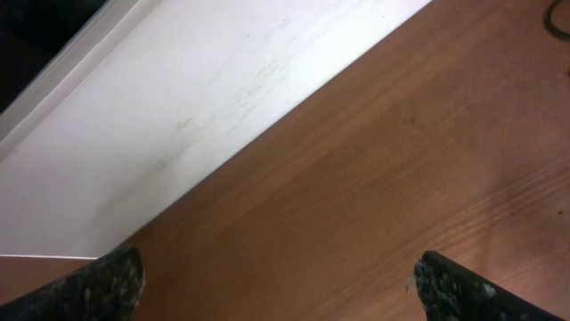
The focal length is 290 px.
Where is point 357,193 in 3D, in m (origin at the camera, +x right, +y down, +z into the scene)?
(0.137, 0.061, 0.552)

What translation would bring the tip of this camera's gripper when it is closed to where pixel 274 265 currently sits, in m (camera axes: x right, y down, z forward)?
(-0.022, 0.176, 0.486)

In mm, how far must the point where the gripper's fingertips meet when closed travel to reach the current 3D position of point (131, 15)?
455

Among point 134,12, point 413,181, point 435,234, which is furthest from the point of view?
point 413,181

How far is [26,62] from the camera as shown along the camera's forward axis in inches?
48.70

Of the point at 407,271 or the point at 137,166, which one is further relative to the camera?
the point at 137,166

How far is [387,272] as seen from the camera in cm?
48.3

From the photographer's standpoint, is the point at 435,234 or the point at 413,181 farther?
the point at 413,181

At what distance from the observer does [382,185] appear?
535mm

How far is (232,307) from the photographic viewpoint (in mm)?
594

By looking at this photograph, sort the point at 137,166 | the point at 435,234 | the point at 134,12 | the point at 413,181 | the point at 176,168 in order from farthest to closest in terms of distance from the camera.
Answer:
1. the point at 176,168
2. the point at 137,166
3. the point at 413,181
4. the point at 435,234
5. the point at 134,12

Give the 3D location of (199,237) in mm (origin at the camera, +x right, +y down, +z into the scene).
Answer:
(-210, 185, 696)

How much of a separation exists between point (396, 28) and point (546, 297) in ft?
1.793

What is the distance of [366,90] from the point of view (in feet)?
2.024

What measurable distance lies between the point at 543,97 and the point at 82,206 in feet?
3.008

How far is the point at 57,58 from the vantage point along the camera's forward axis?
440 millimetres

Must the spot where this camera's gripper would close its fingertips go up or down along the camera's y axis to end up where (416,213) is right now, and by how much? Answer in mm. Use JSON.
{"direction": "down", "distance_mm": 56}

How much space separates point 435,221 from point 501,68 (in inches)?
11.74

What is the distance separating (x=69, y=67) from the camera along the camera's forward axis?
1.419ft

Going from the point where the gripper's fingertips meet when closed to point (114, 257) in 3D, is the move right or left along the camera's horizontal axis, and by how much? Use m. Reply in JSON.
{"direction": "left", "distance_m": 0.047}

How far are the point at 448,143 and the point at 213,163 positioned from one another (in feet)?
1.698

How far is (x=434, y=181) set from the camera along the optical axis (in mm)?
496

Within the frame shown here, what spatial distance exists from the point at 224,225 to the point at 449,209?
1.517 ft

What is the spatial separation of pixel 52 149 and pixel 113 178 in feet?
0.445

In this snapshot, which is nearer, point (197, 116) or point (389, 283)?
point (389, 283)

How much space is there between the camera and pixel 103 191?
638 mm

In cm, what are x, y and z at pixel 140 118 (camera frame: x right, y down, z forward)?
(-27.2, -8.0, 53.7)
